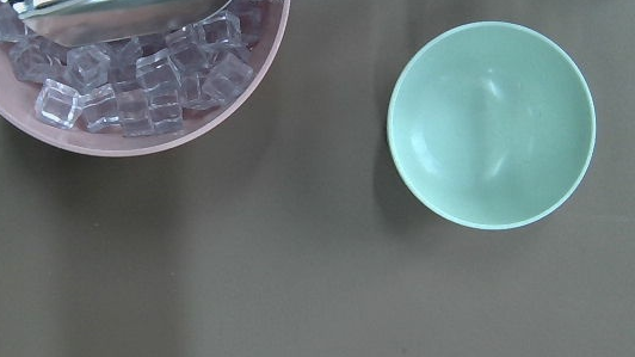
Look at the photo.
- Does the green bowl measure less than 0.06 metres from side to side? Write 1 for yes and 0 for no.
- 0
